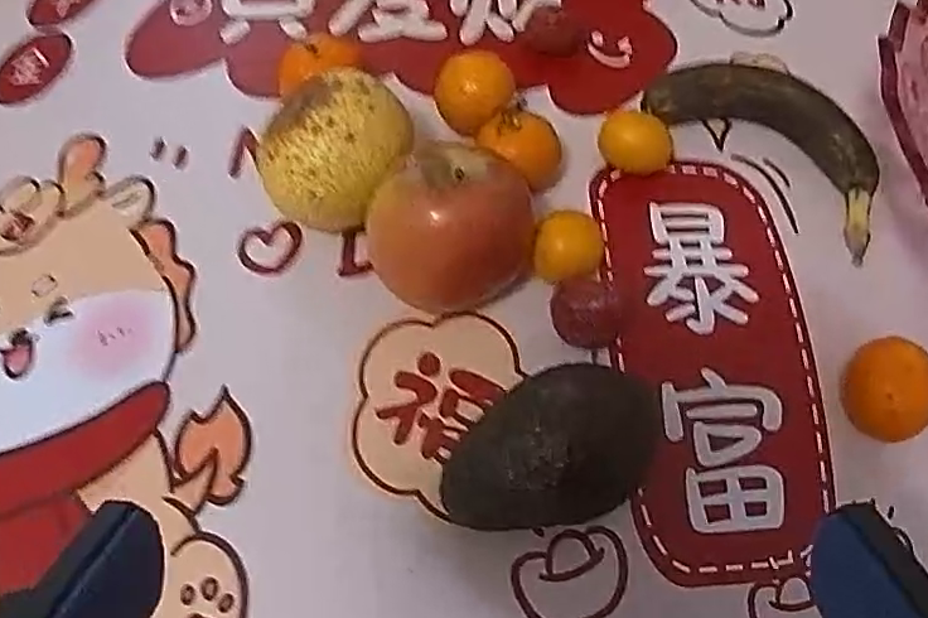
### I need the actual distance from the brown banana at x=696, y=92 to the red apple at x=452, y=217, not the on-screen one. I need it in cm.
16.8 centimetres.

### is the red apple at x=452, y=217 thinner than 20 centimetres across
Yes or no?
Yes.

### Work out which of the red apple at x=452, y=217 and the brown banana is closer to the camera.
The red apple.

